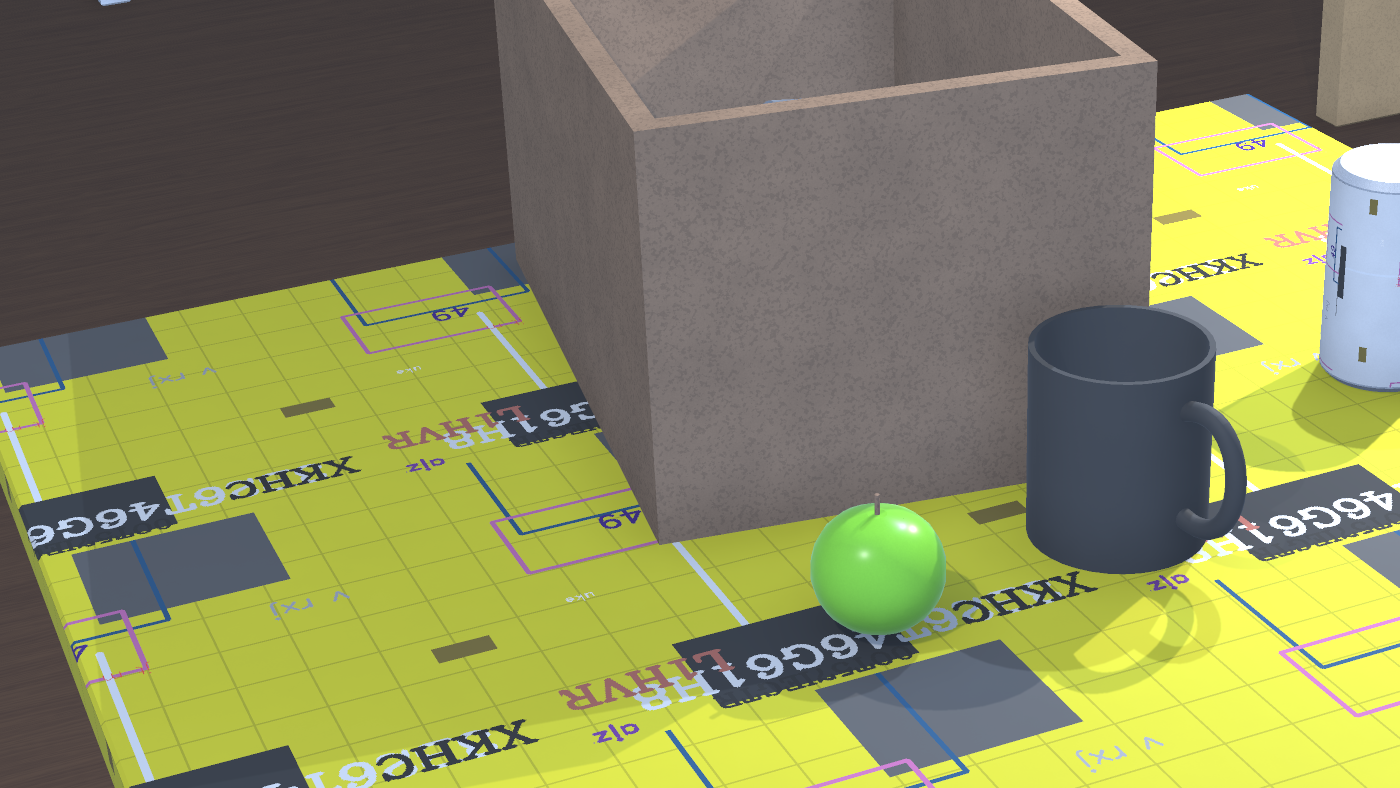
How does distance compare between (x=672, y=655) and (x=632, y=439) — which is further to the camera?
(x=632, y=439)

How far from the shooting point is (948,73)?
4.944ft

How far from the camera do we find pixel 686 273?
122.3 centimetres

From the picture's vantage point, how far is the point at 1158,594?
1219 millimetres

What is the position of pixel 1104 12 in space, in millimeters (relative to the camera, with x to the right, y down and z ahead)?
(672, -634, 4264)

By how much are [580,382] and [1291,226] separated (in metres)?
0.48

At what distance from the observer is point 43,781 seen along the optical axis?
2.40m

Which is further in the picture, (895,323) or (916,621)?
(895,323)

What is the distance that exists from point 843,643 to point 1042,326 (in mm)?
189

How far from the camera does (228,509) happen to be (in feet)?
4.39

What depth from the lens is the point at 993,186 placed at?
1.25 m

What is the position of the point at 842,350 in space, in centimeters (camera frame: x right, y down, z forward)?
(7.0, -2.1, 126.2)

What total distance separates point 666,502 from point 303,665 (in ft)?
0.65

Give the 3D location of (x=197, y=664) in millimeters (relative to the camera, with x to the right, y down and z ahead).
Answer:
(-235, 127, 1203)

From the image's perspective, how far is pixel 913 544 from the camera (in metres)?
1.17

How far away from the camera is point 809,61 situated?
159.3cm

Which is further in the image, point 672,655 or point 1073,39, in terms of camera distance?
point 1073,39

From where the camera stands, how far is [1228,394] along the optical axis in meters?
1.40

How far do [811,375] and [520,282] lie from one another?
1.194 ft

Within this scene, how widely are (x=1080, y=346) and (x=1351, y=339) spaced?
7.79 inches

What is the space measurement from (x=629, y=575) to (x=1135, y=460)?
0.25 m
